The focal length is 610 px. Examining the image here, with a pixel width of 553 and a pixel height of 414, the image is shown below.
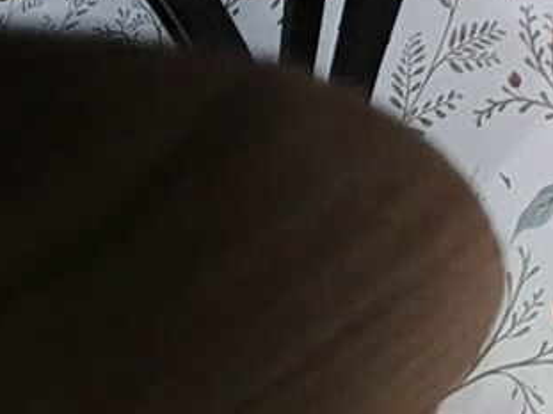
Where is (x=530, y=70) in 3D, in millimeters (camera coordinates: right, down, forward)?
(99, -52, 219)

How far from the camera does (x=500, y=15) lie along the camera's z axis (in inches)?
9.08

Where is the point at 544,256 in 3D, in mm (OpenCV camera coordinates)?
(92, 16, 195)

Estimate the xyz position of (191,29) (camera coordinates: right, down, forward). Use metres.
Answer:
(-0.017, -0.037, 0.120)

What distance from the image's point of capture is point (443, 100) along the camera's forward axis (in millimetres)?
228

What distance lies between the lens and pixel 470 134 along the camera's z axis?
0.721ft

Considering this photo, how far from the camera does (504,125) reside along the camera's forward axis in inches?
8.49

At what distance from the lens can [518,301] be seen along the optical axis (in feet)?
0.633

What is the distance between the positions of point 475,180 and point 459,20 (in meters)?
0.070

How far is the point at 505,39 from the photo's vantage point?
227 millimetres

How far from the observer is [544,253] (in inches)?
7.69

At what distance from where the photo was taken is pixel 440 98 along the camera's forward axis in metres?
0.229

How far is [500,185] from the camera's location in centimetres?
20.9

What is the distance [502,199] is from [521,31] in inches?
2.81
